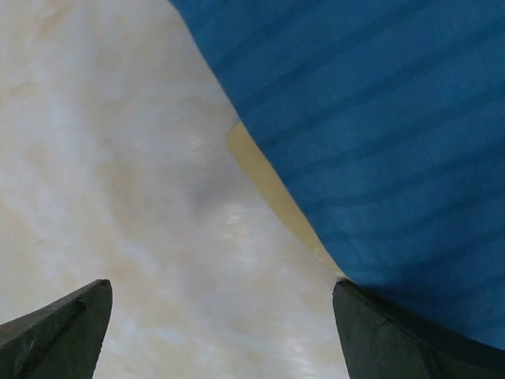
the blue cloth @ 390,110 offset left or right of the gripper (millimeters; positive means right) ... 45
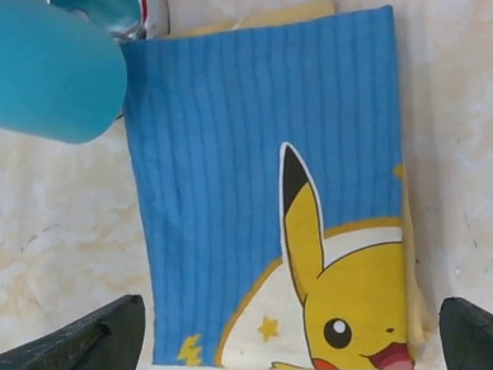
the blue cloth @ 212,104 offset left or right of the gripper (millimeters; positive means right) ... -61
